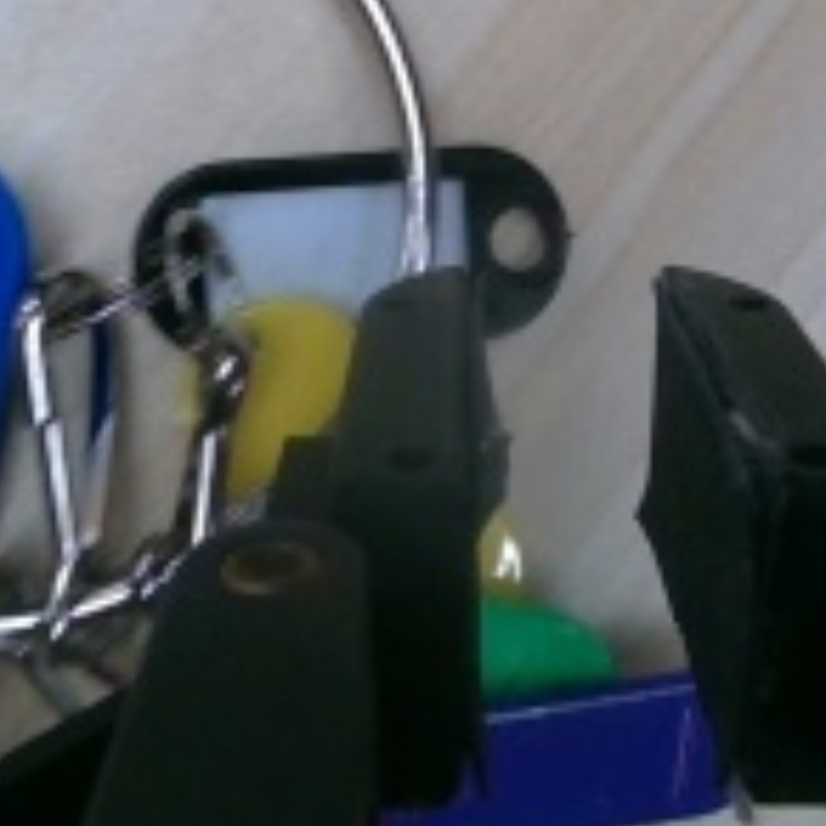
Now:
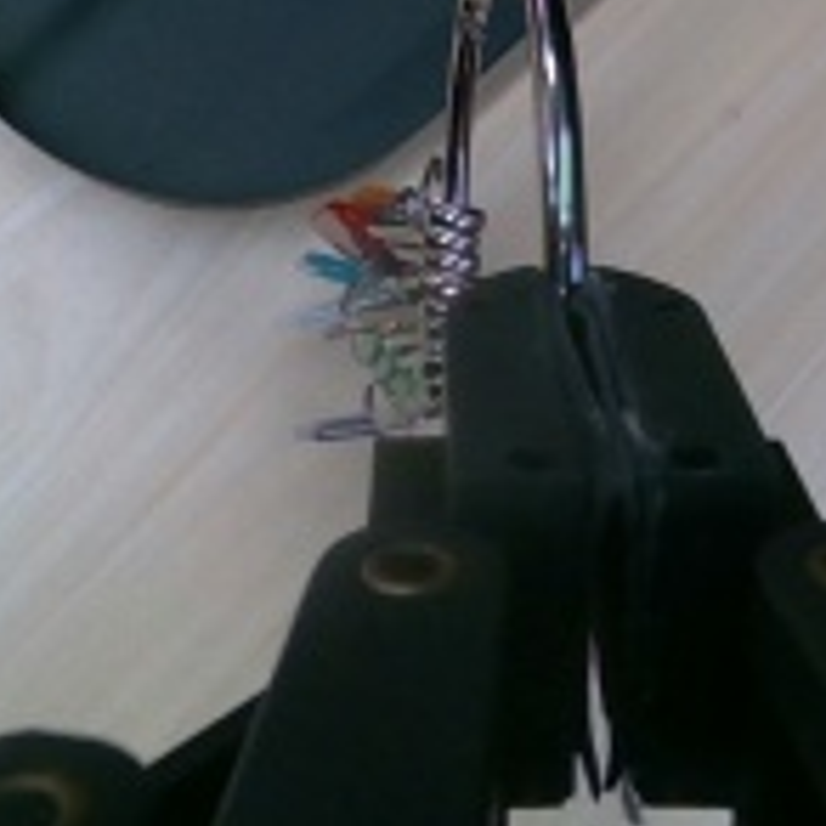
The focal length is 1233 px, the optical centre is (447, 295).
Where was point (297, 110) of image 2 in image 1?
out of view
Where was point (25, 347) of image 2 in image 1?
out of view
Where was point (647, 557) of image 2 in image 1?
on the gripper
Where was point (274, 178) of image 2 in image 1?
out of view
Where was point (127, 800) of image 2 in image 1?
on the gripper
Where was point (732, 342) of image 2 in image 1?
out of view
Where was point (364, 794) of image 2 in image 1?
on the gripper
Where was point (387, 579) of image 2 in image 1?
on the gripper
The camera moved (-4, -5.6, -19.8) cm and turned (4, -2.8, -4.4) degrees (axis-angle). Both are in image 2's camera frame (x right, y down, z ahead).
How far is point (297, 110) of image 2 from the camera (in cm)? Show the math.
In image 1: out of view, so can't triangulate
Depth by eye ≈ 32.6 cm
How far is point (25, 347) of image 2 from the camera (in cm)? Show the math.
In image 1: out of view, so can't triangulate
Depth by eye ≈ 31.2 cm
